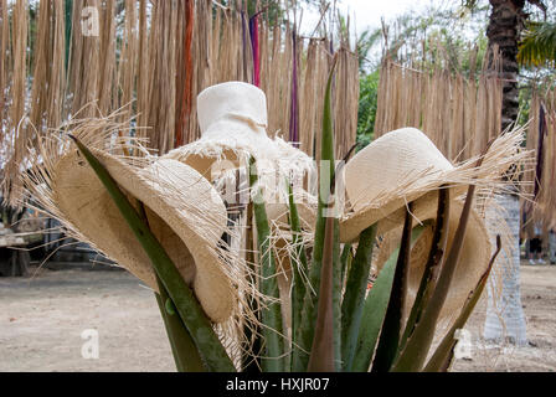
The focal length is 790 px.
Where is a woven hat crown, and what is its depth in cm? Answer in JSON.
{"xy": [392, 165], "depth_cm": 141.7}
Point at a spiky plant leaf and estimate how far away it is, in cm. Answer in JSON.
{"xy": [318, 240], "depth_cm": 128.5}
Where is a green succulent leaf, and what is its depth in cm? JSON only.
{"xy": [166, 274], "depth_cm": 129.4}
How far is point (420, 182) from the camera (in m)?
1.357
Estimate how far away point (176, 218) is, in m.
1.255
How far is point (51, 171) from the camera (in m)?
1.329
